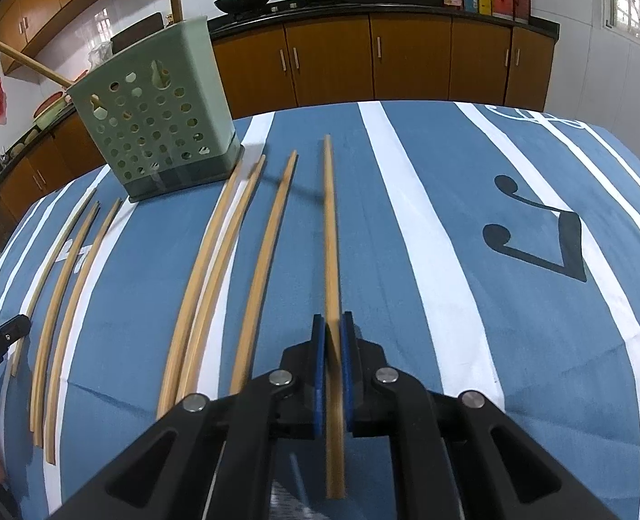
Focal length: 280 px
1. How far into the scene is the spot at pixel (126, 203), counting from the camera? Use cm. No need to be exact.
25cm from the camera.
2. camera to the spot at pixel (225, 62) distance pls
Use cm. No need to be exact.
Roughly 100cm from the viewpoint.
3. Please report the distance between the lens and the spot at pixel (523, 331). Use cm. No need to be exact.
11cm from the camera.
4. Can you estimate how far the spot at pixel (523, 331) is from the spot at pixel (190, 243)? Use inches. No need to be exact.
9in or so.
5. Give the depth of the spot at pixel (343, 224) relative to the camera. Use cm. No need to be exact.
Its depth is about 18cm.
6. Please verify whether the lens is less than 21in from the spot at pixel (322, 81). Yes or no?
no
